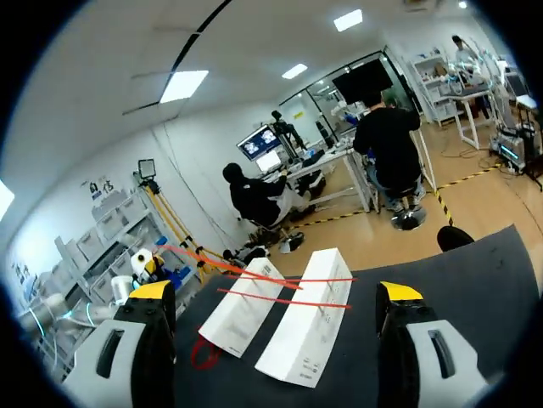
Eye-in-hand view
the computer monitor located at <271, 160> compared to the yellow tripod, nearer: The yellow tripod
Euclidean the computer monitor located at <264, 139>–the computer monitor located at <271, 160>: 12.9 inches
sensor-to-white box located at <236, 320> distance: 14.1 inches
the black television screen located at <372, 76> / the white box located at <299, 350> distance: 82.5 inches
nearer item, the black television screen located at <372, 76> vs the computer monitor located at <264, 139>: The black television screen
